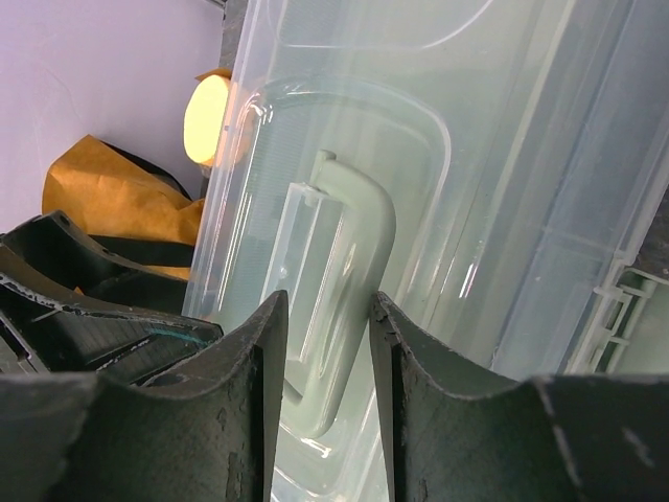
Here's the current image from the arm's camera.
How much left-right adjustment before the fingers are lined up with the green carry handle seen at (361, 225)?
right 1.4 centimetres

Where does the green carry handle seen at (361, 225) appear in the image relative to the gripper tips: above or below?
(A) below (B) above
(B)

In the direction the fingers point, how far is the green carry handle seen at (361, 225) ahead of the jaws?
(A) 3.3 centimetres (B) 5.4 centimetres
(A)

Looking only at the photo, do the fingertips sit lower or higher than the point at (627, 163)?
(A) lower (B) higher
(A)

